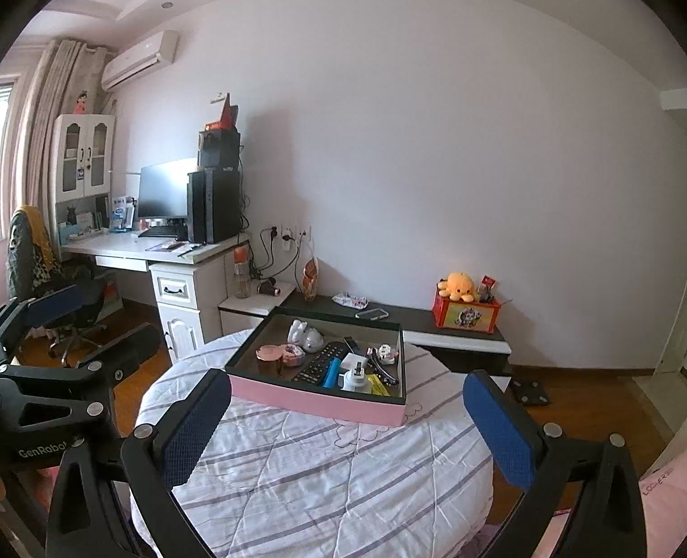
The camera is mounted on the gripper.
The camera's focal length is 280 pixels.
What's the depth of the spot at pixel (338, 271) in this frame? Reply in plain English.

The camera sees the spot at pixel (338, 271) at a depth of 1.53m.

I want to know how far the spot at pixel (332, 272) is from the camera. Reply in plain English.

From the look of it, the spot at pixel (332, 272) is 1.54m from the camera.

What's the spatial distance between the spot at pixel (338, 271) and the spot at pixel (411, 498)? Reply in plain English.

The segment joining the spot at pixel (338, 271) and the spot at pixel (411, 498) has a length of 1.33m.

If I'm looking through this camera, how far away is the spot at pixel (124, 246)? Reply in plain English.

The depth of the spot at pixel (124, 246) is 1.22m.

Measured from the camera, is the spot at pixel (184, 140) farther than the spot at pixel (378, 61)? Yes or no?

Yes.

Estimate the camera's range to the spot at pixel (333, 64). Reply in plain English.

From the look of it, the spot at pixel (333, 64) is 1.19m from the camera.

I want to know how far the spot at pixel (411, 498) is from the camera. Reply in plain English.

In this image, the depth of the spot at pixel (411, 498) is roughly 0.24m.

